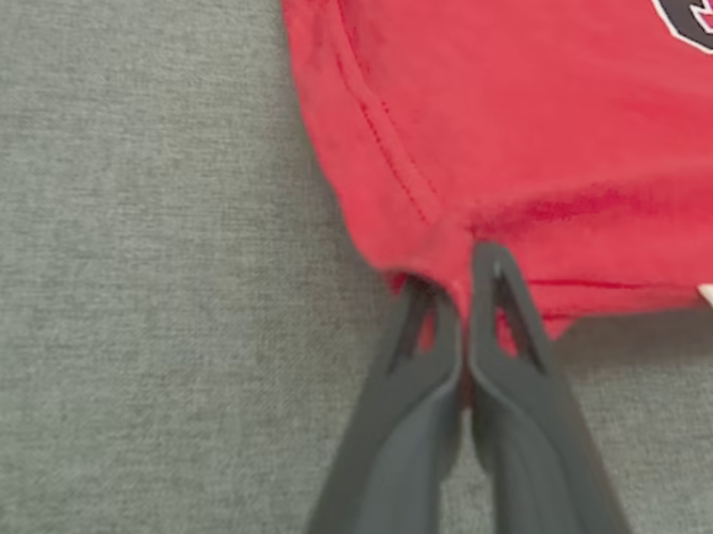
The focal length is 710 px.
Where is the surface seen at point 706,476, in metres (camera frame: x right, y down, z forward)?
(0.086, 0.052, 0.167)

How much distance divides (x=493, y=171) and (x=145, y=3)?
4.31 inches

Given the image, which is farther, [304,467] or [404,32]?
[404,32]

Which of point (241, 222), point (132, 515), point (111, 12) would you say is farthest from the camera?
point (111, 12)

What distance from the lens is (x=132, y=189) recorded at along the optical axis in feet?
0.587

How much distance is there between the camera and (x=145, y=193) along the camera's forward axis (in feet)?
0.586

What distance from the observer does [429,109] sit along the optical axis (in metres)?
0.188

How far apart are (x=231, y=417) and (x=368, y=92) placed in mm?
86

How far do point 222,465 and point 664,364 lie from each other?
109 mm

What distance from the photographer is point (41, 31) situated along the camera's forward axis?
19.7cm

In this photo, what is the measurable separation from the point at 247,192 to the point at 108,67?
51 millimetres

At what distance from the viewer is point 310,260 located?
0.176 meters

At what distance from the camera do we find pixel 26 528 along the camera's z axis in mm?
149

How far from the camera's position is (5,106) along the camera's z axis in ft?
0.607

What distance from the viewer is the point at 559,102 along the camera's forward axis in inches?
7.78

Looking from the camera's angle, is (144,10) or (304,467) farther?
(144,10)

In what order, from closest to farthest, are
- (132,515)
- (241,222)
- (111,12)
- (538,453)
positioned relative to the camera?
(538,453) < (132,515) < (241,222) < (111,12)

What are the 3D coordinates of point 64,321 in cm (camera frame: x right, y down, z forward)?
(-6.1, 1.1, 16.5)

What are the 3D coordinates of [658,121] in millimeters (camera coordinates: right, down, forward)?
(90, -43, 199)

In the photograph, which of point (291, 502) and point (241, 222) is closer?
point (291, 502)

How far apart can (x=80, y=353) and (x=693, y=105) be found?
0.590ft

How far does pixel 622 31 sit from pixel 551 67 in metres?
0.040

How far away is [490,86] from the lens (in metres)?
0.198
